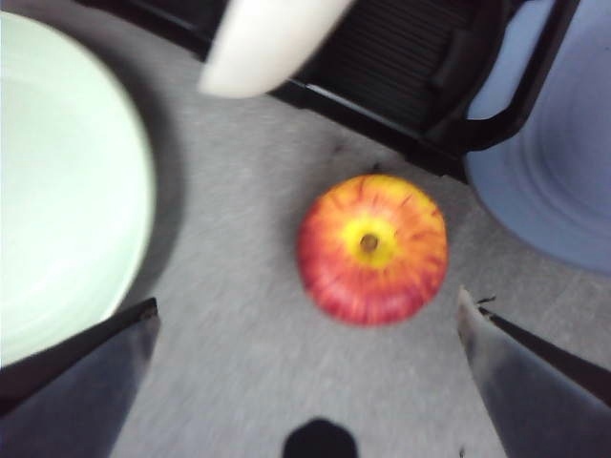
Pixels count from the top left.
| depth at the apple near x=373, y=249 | 0.186 m. |
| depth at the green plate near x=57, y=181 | 0.239 m. |
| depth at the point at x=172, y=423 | 0.232 m. |
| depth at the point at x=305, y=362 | 0.239 m. |
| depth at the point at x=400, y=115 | 0.243 m. |
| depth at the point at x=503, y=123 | 0.190 m. |
